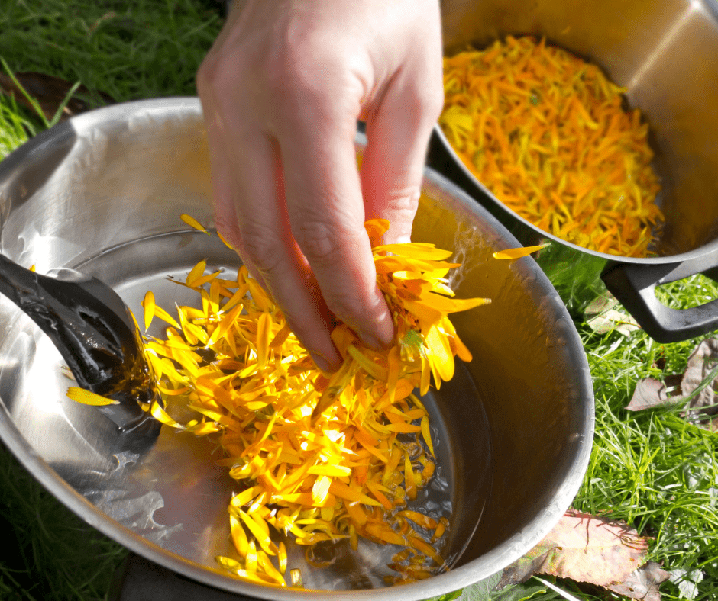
**Question:** In terms of depth, which comes first from the camera: the yellow petal near (519, 252) or the fallen leaf near (582, 553)?
**Answer:** the yellow petal

**Question:** How distant is the fallen leaf near (582, 553) from the yellow petal near (519, 252)?
**Answer:** Straight line: 15.2 cm.

